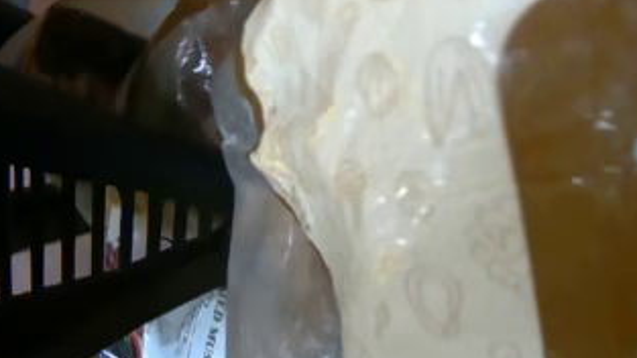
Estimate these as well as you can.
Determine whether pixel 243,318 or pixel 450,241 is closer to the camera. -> pixel 450,241
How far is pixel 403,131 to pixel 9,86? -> roughly 5.5 cm
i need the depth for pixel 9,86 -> roughly 9.4 cm
